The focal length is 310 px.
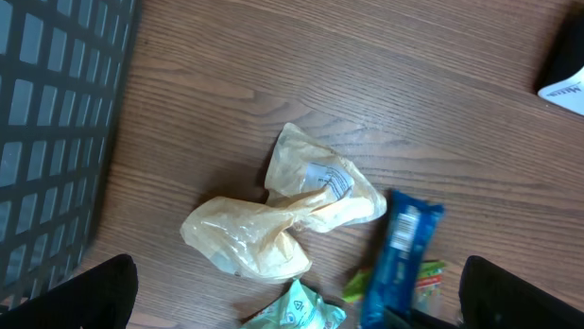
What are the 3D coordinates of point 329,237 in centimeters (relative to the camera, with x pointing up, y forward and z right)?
(-8.6, 36.2, 4.4)

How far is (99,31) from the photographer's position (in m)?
0.247

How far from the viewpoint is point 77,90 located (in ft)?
0.765

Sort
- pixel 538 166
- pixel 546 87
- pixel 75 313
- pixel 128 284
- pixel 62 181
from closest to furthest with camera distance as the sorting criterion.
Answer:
pixel 75 313 → pixel 128 284 → pixel 62 181 → pixel 546 87 → pixel 538 166

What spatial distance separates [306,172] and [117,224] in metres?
0.223

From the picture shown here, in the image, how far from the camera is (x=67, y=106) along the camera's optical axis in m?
0.225

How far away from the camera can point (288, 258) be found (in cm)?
30.7

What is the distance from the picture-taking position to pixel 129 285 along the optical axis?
8.6 centimetres

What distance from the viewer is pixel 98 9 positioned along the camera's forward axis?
237mm

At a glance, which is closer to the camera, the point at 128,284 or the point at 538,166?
the point at 128,284

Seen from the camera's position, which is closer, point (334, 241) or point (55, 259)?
point (55, 259)

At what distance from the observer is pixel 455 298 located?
376 millimetres

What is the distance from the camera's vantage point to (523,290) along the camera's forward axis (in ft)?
0.215

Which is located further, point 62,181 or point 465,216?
point 465,216

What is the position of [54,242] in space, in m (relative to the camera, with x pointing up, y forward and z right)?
(-0.064, 0.252, -0.196)

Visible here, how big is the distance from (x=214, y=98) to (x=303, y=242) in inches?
7.63

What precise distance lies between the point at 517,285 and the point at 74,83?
0.281m

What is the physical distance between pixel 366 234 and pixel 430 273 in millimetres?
88

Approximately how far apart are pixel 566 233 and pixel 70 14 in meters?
0.550

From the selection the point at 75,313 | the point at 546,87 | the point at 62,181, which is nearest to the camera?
the point at 75,313

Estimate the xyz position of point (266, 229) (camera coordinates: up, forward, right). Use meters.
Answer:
(-0.062, 0.296, -0.024)

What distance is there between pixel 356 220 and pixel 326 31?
0.695 feet

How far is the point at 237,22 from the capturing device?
0.337 meters
